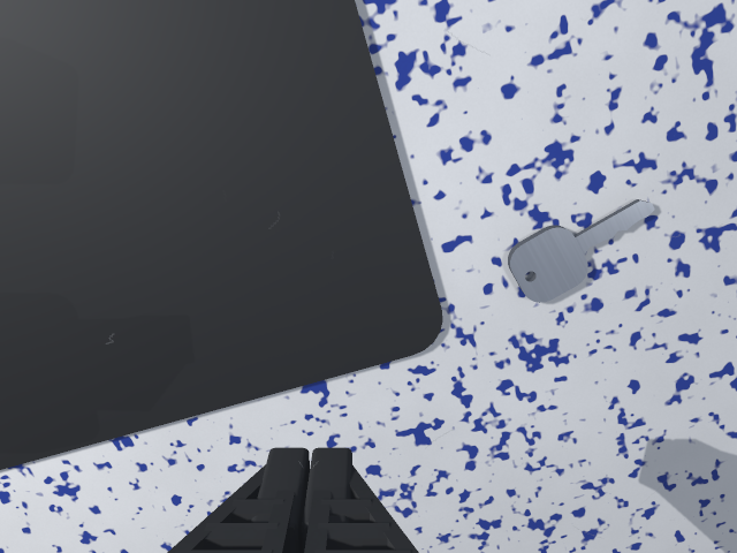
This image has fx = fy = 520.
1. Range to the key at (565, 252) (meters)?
Roughly 0.185 meters from the viewpoint.
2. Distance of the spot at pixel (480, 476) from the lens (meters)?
The camera is 0.221 meters from the spot at pixel (480, 476).
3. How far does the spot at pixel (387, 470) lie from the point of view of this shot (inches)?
Somewhere near 8.6 inches.
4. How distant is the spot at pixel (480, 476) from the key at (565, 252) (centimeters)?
Approximately 10.2 centimeters.
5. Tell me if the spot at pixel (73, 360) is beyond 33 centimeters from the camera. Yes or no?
No.
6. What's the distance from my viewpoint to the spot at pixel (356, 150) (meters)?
It's about 0.173 meters away.
